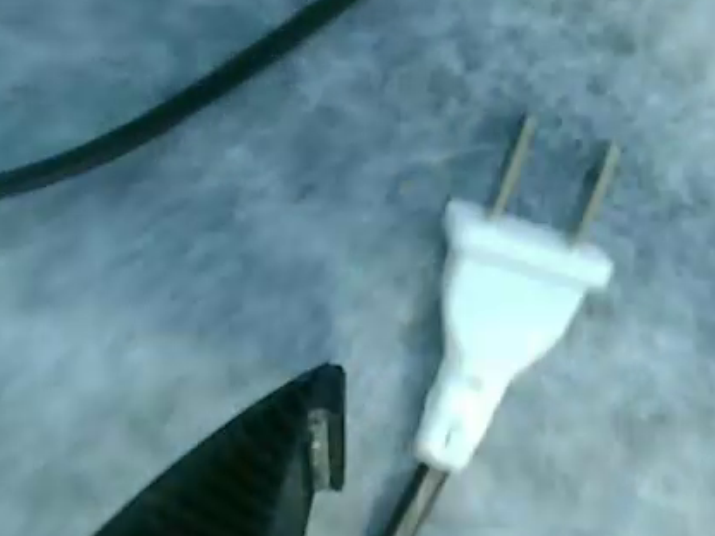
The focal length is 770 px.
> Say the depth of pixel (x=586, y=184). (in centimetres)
11.2 cm
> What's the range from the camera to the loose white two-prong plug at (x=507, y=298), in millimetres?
107 mm
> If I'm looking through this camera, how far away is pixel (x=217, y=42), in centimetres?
10.8 cm
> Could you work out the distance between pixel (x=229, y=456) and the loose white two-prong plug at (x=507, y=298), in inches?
1.7 in
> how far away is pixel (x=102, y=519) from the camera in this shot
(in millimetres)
136 mm
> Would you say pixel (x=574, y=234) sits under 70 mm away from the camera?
No
